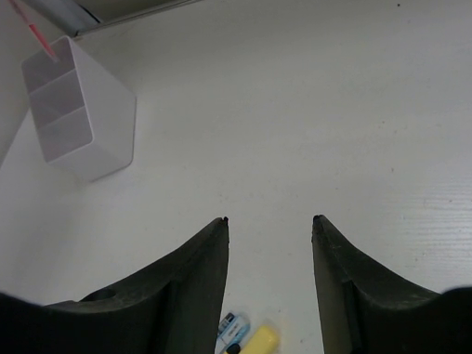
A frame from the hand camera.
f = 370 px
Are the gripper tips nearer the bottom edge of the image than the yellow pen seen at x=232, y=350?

no

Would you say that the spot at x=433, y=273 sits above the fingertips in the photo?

no

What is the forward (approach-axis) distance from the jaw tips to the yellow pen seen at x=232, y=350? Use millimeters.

18 mm

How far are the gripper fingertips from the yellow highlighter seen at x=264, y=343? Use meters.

0.235 m

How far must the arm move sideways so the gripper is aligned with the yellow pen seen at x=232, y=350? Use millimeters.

44 mm left

